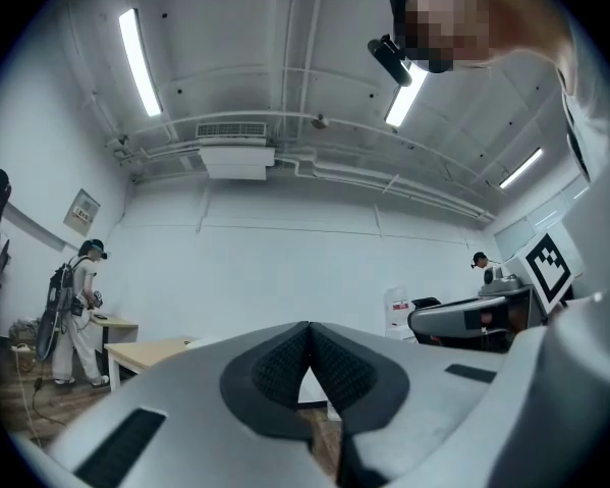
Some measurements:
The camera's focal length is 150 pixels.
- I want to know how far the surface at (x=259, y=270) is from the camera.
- Approx. 182.7 cm
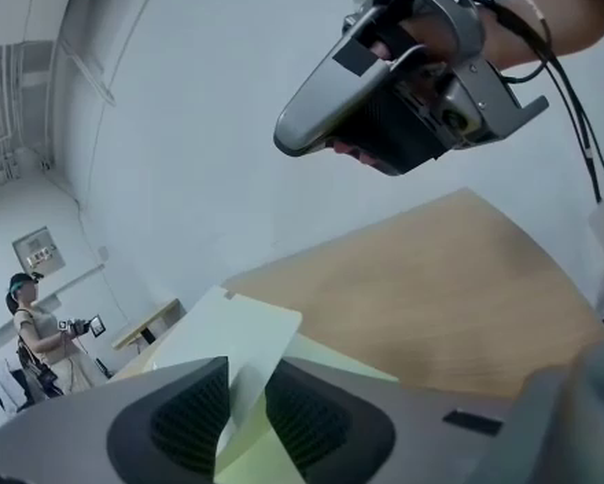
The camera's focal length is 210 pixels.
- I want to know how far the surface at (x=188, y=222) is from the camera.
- Approx. 100.4 cm
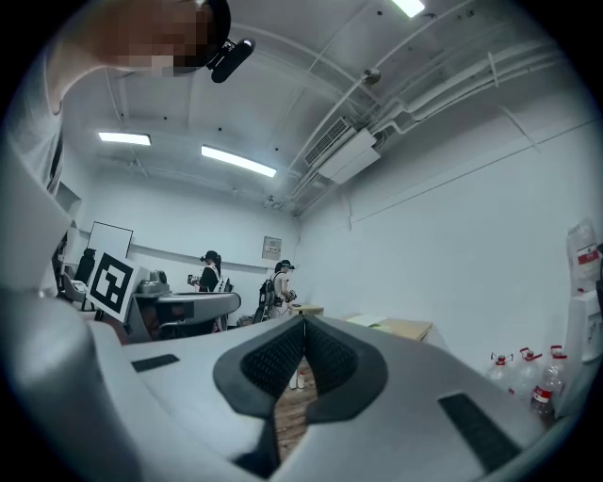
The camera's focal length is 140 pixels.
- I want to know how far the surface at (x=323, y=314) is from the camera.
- Approx. 250.1 cm
